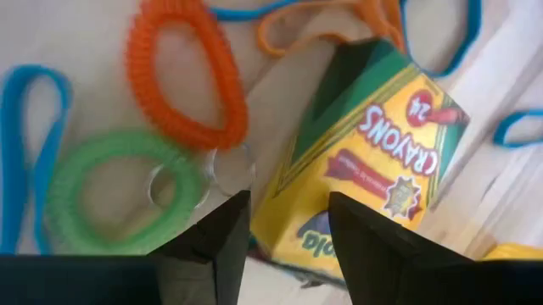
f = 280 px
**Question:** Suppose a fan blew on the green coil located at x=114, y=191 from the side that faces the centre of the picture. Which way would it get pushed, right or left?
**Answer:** Left.

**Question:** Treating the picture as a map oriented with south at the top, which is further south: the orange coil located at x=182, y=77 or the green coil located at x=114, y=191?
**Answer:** The orange coil.

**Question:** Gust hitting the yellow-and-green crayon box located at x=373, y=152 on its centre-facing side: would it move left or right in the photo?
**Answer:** Right.

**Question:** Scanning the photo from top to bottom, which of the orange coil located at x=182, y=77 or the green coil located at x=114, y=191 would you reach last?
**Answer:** The green coil.

